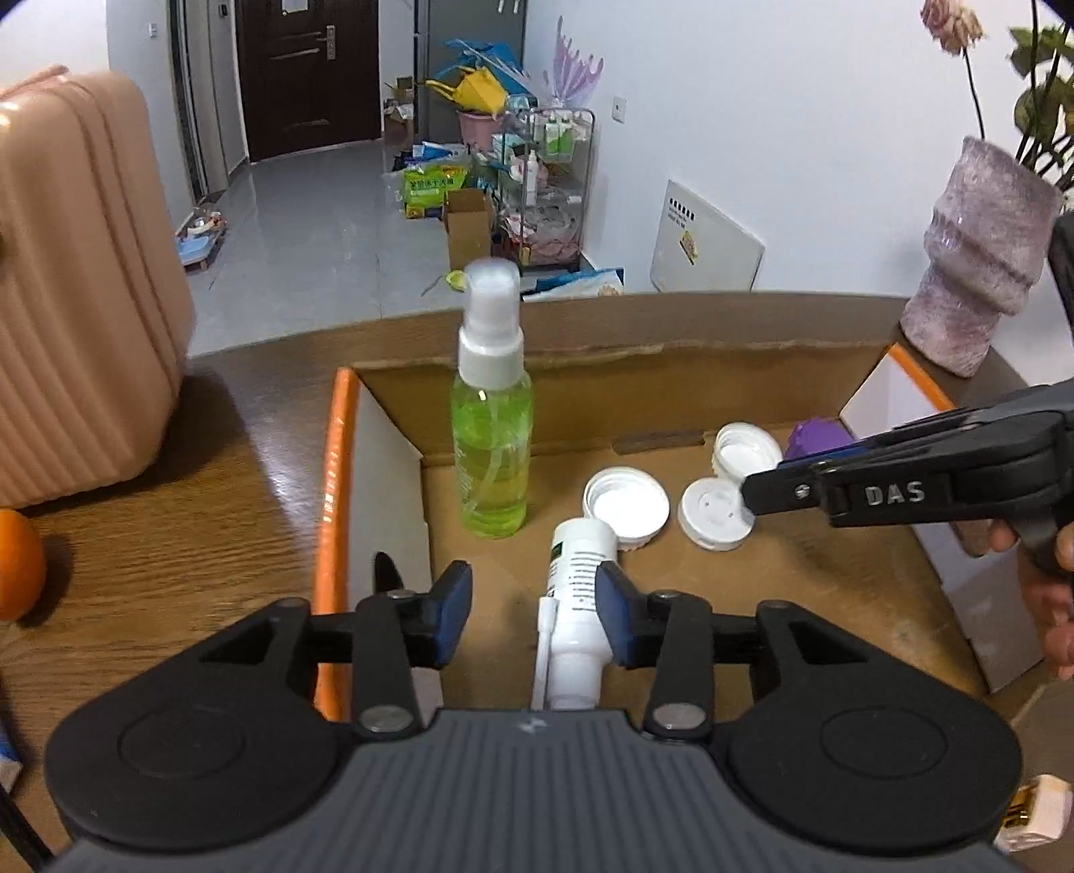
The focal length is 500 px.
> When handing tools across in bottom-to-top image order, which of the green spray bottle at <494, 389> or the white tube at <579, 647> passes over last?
the green spray bottle
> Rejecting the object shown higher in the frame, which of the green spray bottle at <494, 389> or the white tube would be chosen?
the white tube
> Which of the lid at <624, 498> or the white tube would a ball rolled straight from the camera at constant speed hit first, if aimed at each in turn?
the white tube
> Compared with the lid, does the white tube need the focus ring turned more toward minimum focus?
yes
